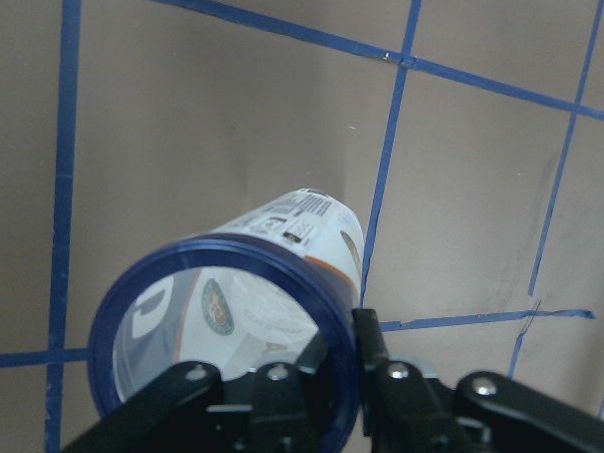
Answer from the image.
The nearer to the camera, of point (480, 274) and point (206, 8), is point (206, 8).
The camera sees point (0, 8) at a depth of 0.264 m.
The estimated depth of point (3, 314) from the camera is 0.304 m.
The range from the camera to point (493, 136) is 0.445 m.
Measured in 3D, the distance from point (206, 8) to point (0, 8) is 0.118 m.
